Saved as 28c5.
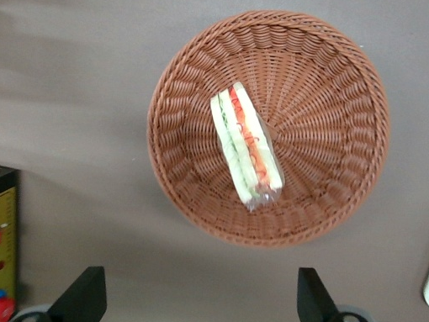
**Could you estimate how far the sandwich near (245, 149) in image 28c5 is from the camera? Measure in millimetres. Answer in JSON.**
{"answer_mm": 358}

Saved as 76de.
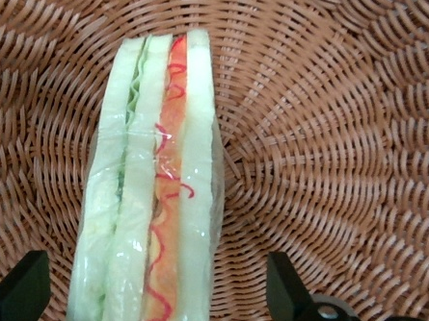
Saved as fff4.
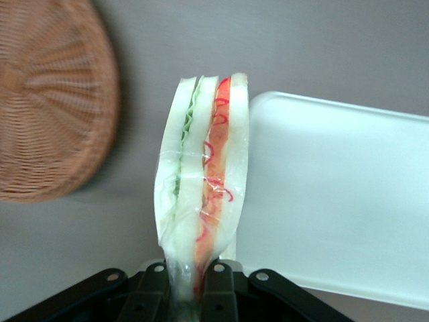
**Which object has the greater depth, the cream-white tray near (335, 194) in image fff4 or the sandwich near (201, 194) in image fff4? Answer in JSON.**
{"answer": "cream-white tray"}

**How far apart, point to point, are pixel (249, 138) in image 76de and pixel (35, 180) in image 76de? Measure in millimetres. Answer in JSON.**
{"answer_mm": 133}

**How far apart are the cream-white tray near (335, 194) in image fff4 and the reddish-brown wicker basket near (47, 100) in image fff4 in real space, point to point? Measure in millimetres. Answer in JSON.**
{"answer_mm": 385}

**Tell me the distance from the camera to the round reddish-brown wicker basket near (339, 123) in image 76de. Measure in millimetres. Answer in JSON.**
{"answer_mm": 214}

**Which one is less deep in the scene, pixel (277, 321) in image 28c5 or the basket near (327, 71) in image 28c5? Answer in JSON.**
{"answer": "basket near (327, 71) in image 28c5"}

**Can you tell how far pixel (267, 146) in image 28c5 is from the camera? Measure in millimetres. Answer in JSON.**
{"answer_mm": 354}

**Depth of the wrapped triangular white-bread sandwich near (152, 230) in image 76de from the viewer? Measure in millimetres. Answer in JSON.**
{"answer_mm": 135}

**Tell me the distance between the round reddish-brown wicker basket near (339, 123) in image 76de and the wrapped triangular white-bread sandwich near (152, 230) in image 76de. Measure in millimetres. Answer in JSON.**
{"answer_mm": 130}

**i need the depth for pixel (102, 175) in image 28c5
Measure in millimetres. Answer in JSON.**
{"answer_mm": 492}

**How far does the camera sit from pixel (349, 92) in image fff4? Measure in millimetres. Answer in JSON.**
{"answer_mm": 302}

